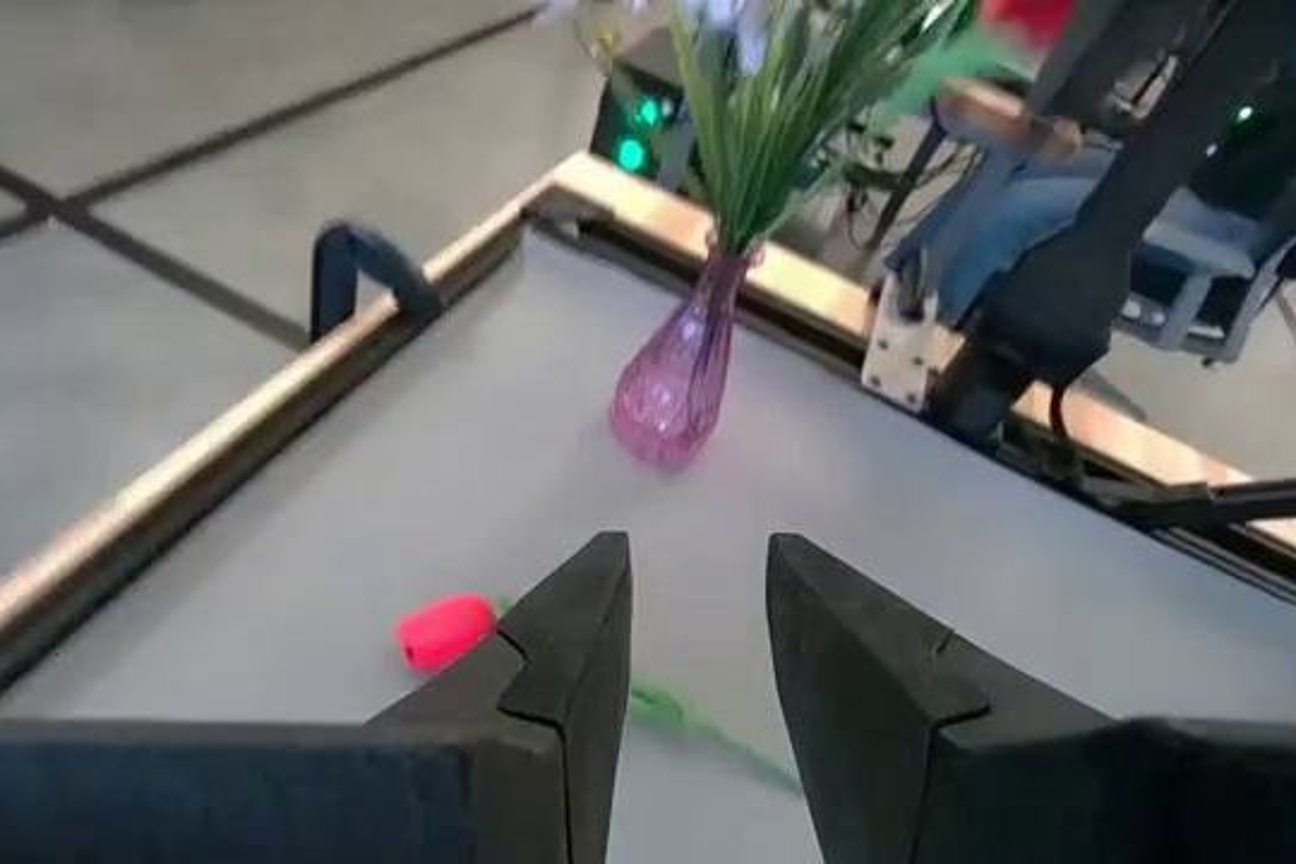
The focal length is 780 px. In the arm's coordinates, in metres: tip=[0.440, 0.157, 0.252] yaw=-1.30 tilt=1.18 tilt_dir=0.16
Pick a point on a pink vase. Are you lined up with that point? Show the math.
Pink vase: pixel (680, 382)
Spot straight below the gripper: below the picture
Offset right in the picture ≈ 0.068 m
Offset up in the picture ≈ 0.302 m
Picture right, in the arm's axes = (cos(yaw), sin(yaw)) = (cos(-1.30), sin(-1.30)) = (0.267, -0.964)
Picture up, in the arm's axes = (-sin(yaw), cos(yaw)) = (0.964, 0.267)
Move = offset right * picture right + offset up * picture up = 0.068 * (0.267, -0.964) + 0.302 * (0.964, 0.267) = (0.309, 0.015) m
Goal = tip + move = (0.440, 0.157) + (0.309, 0.015) = (0.749, 0.172) m
Distance to move = sqrt(0.309^2 + 0.015^2) = 0.309 m
Lined up (within 0.02 m)? 0.309 >= 0.02, so no
